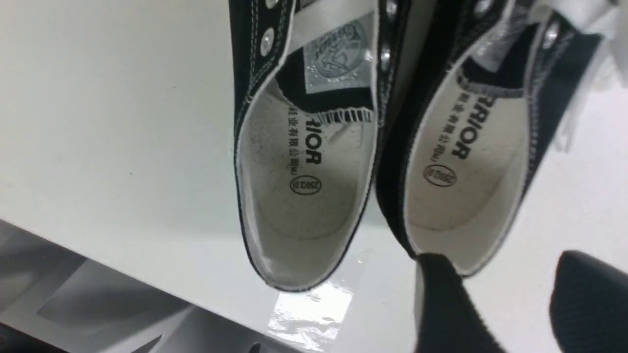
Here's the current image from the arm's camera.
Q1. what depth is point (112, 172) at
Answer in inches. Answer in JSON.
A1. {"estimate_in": 10.6}

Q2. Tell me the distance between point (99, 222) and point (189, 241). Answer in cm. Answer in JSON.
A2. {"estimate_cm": 5.8}

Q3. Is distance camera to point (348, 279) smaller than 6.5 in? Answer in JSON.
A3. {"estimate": false}

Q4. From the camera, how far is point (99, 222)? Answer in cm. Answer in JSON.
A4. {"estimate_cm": 27.9}

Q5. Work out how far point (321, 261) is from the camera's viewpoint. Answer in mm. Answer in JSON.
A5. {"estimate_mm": 196}

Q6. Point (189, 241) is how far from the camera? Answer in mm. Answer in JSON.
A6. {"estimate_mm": 279}

